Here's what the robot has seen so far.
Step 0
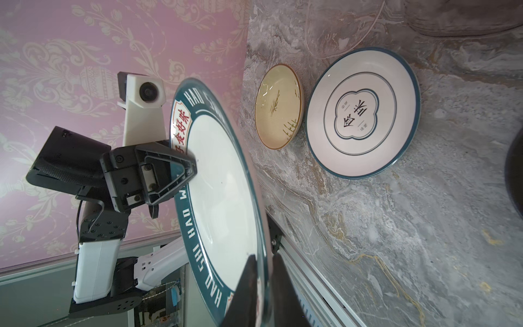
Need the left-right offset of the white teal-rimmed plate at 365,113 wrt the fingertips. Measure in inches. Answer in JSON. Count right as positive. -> {"right_in": 6.2}
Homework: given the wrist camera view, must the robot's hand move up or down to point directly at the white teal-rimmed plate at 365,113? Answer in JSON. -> {"value": "up"}
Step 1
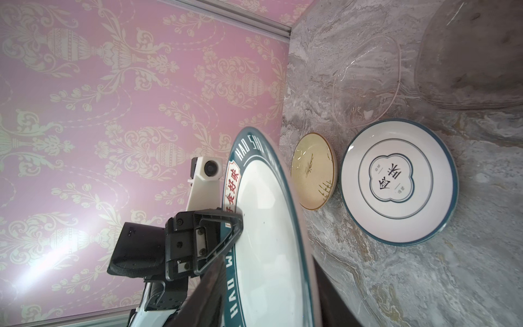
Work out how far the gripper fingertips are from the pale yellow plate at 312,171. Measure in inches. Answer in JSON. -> {"value_in": 16.3}
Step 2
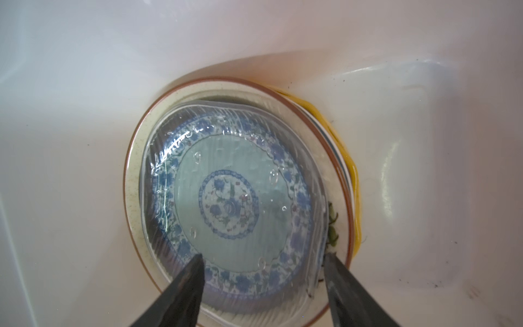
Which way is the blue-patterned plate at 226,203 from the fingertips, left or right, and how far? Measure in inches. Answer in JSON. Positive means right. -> {"right_in": -1.1}
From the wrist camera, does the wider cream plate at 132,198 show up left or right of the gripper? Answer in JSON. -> {"value": "left"}
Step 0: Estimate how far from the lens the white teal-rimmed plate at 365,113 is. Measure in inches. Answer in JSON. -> {"value_in": 11.0}
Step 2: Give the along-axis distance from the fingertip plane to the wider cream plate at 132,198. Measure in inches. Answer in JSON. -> {"value_in": 2.7}
